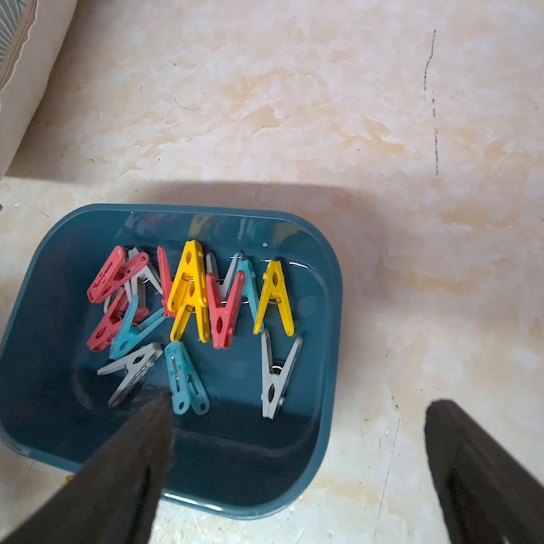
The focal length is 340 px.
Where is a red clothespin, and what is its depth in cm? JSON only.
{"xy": [221, 312], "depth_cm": 25.6}
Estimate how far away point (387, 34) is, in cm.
34.1
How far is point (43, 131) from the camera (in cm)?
41.2
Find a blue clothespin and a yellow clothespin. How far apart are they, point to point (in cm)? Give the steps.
Blue clothespin: pixel (188, 392), depth ≈ 24.9 cm
Yellow clothespin: pixel (188, 291), depth ≈ 27.4 cm
Offset in the image plane ≈ 6.6 cm
Depth offset = 27.4 - 24.9 = 2.5 cm
Total distance = √(offset in the image plane² + depth offset²) = √(6.6² + 2.5²) = 7.1 cm
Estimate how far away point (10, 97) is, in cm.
32.2
